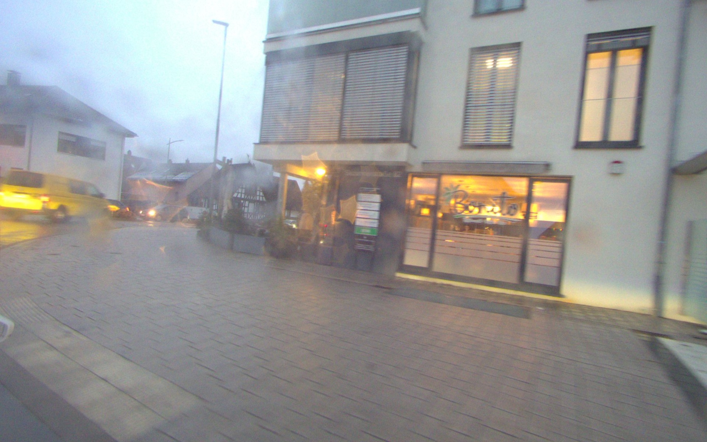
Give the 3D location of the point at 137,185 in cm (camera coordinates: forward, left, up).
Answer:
(5419, 3250, 645)

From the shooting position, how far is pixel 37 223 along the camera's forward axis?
45.6ft

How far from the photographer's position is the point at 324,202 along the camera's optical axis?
35.9 feet

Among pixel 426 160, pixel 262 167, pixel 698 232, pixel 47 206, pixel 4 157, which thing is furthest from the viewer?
pixel 4 157

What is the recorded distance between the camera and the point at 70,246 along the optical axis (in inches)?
344

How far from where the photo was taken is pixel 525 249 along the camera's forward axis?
28.4 feet

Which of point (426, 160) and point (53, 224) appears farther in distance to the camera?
point (53, 224)

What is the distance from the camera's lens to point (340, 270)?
407 inches

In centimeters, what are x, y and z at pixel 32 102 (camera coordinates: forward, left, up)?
(2992, 2655, 1018)

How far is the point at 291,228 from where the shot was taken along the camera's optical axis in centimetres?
1085

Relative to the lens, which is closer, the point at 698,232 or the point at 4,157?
the point at 698,232

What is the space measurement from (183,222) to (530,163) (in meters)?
29.7

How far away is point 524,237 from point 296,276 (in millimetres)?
5453

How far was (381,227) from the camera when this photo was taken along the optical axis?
10067 mm

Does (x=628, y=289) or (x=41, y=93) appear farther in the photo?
(x=41, y=93)

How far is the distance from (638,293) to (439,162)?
198 inches

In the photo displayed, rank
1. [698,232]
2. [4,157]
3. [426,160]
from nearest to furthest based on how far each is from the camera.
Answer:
[698,232] < [426,160] < [4,157]

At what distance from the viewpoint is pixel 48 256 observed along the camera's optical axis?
7.28 m

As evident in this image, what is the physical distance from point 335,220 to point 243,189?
44.1 meters

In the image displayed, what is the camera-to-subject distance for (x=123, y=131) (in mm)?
35133

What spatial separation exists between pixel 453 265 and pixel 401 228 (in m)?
1.64

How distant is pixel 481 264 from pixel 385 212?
9.26 feet

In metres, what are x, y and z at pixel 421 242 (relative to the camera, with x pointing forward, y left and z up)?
(9.80, -1.78, -0.31)
